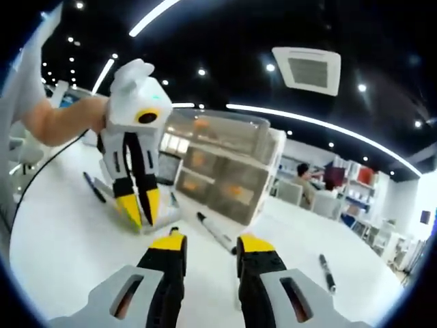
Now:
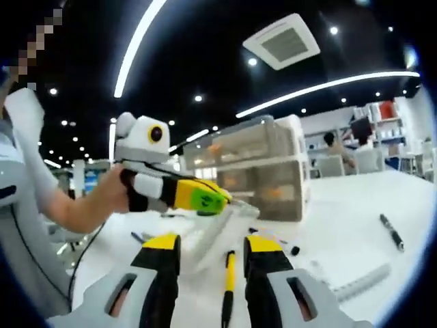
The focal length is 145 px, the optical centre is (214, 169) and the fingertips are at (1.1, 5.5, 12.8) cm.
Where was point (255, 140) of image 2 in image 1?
[242, 135]
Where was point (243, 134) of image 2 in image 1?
[234, 125]
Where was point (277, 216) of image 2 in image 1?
[227, 212]
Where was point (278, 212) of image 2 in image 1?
[230, 209]
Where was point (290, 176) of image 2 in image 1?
[254, 182]
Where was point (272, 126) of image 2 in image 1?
[265, 132]
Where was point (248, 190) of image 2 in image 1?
[211, 177]
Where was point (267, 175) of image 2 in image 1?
[234, 171]
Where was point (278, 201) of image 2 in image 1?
[234, 199]
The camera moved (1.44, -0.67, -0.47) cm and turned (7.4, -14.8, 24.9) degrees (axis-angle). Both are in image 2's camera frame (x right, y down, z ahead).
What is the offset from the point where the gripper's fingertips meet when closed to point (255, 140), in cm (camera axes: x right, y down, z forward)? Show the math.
Match in image 1: (242, 135)
Lens distortion: small
Corrected for the turn = (242, 135) rotated by (-7.4, 14.8, -24.9) degrees = (267, 135)
Parallax in x = 267 - 255 = 12 px
Pixels from centre = 267 - 214 = 53 px
Depth = (focal length × move right - pixels from centre × move ahead) / parallax = (145 × 1.44 - 53 × (-0.47)) / 12 = (208.8 - (-24.91)) / 12 = 233.71 / 12 = 19.5 cm
Right of the camera ≈ 5.7 cm
Down from the camera ≈ -4.0 cm
Offset = (right, down, depth) - fingertips = (5.7, -4.0, 19.5) - (1.1, 5.5, 12.8) = (4.6, -9.5, 6.7) cm
Would the fingertips close on that exact spot? no
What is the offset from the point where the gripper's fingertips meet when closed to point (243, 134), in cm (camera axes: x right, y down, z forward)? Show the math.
Match in image 1: (234, 125)
Lens distortion: small
Corrected for the turn = (234, 125) rotated by (-7.4, 14.8, -24.9) degrees = (254, 130)
Parallax in x = 254 - 243 = 11 px
Pixels from centre = 254 - 214 = 40 px
Depth = (focal length × move right - pixels from centre × move ahead) / parallax = (145 × 1.44 - 40 × (-0.47)) / 11 = (208.8 - (-18.8)) / 11 = 227.6 / 11 = 20.7 cm
Right of the camera ≈ 4.3 cm
Down from the camera ≈ -5.2 cm
Offset = (right, down, depth) - fingertips = (4.3, -5.2, 20.7) - (1.1, 5.5, 12.8) = (3.2, -10.7, 7.9) cm
Would the fingertips close on that exact spot? no
